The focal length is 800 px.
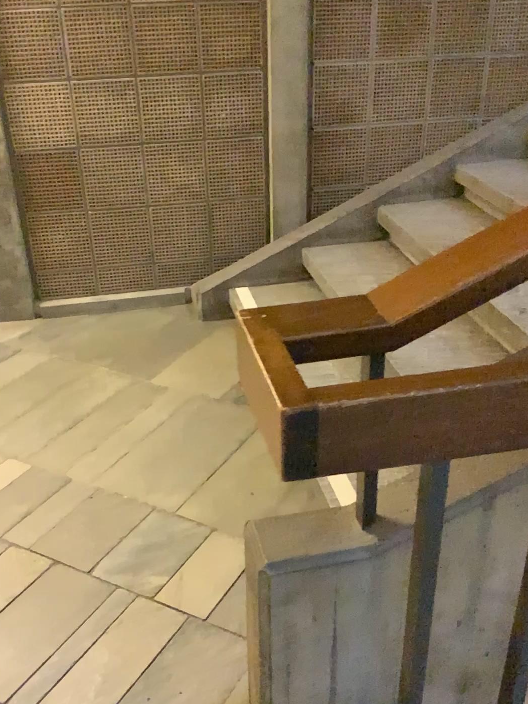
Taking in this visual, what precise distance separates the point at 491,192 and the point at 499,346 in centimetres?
109

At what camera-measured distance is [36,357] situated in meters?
3.15

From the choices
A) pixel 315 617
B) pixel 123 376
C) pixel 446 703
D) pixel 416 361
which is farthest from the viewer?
pixel 123 376

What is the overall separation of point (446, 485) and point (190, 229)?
7.60 feet

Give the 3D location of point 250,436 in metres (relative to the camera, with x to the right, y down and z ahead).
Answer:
(-0.04, 0.27, 2.56)

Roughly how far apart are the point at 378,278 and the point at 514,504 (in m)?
1.75

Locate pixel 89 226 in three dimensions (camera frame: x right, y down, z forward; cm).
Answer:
(-73, -53, 336)

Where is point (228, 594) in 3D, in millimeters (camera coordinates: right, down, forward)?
(-89, 607, 1976)

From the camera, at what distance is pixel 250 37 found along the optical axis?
10.4 feet

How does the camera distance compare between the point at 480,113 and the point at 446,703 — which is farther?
the point at 480,113

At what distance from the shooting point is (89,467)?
247 cm

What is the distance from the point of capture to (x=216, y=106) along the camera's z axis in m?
3.25

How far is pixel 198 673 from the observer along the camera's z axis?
175cm

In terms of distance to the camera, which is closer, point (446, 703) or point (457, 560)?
point (457, 560)

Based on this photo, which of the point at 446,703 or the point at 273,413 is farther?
the point at 446,703

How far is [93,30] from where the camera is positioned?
3.04 meters

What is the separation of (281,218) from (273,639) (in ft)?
7.70

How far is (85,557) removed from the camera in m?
2.10

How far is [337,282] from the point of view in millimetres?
3117

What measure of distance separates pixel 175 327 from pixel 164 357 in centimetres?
28

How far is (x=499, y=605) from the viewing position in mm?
1499

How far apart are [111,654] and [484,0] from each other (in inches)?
113

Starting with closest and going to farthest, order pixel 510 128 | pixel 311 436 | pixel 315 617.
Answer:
pixel 311 436
pixel 315 617
pixel 510 128
